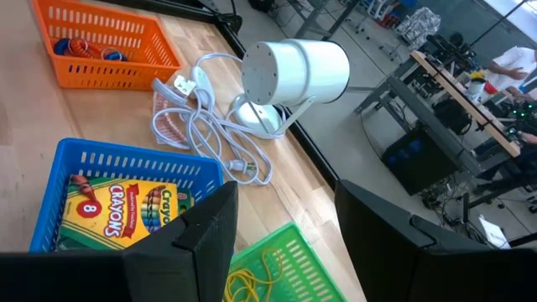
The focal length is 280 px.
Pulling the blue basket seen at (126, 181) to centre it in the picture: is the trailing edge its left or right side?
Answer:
left
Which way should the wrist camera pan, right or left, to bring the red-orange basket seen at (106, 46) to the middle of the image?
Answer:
left
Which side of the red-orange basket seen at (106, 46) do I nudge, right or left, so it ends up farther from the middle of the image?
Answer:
right
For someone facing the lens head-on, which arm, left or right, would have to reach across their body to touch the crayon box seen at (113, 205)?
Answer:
left
